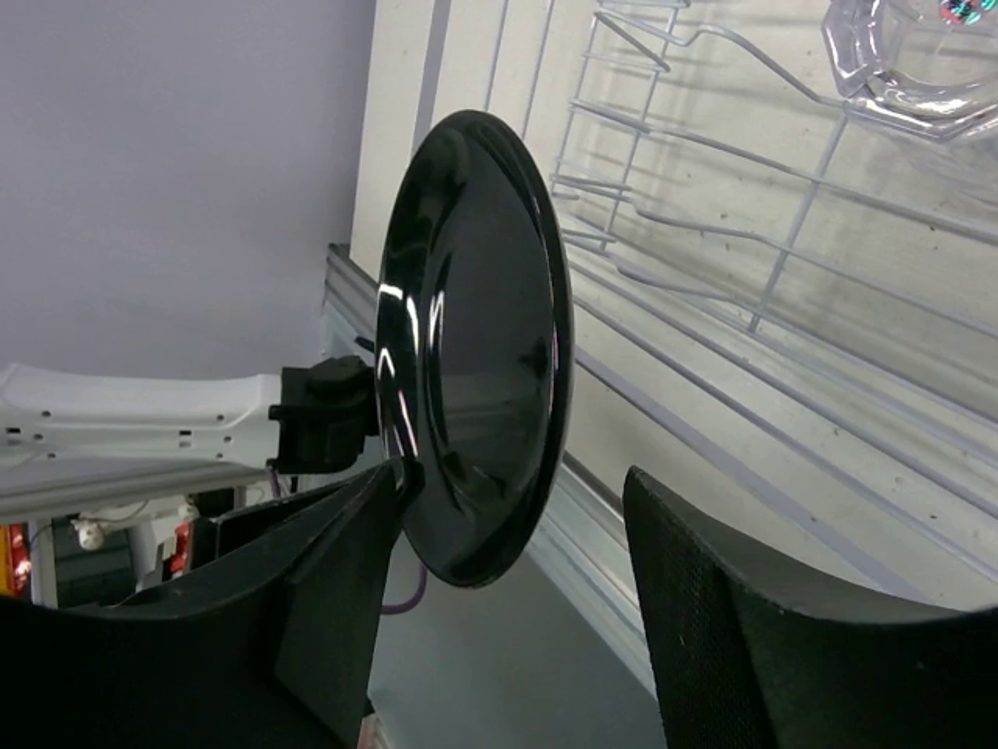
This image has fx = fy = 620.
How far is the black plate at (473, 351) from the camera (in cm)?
18.0
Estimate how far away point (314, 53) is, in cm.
64.3
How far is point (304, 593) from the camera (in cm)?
8.4
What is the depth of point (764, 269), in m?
0.303
